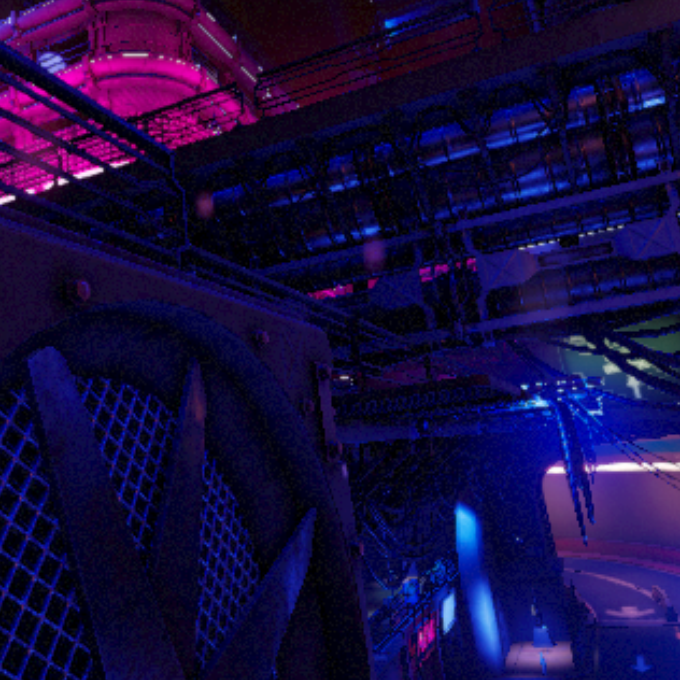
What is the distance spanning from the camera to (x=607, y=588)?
199 feet

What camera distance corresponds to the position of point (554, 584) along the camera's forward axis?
4688 cm

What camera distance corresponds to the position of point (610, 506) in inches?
2933

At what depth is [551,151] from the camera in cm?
1451

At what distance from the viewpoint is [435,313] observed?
50.3ft

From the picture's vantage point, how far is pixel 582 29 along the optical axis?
12.5m

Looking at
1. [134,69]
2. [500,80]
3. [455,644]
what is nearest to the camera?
[500,80]

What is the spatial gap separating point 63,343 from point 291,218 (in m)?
13.8

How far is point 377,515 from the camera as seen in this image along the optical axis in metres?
15.8

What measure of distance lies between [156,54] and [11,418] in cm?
3382

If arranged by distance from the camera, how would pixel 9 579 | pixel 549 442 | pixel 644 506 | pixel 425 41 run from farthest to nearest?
pixel 644 506 > pixel 425 41 > pixel 549 442 > pixel 9 579

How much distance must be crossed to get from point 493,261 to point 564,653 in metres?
36.3

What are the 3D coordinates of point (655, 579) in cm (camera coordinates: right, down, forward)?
(2483, 1832, 6189)

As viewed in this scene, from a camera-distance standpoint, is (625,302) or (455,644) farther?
(455,644)

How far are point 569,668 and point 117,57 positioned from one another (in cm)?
3976

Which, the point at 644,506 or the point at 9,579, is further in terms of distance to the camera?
the point at 644,506

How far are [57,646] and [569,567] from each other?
74.7 meters

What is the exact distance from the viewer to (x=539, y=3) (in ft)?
171

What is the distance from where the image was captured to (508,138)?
45.9ft

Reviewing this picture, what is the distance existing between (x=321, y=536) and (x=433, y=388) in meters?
2.15

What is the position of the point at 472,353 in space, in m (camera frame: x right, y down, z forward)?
(7.38, 0.40, 40.94)

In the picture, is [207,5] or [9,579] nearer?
[9,579]

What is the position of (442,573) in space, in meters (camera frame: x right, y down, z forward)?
(5.84, 13.42, 45.04)
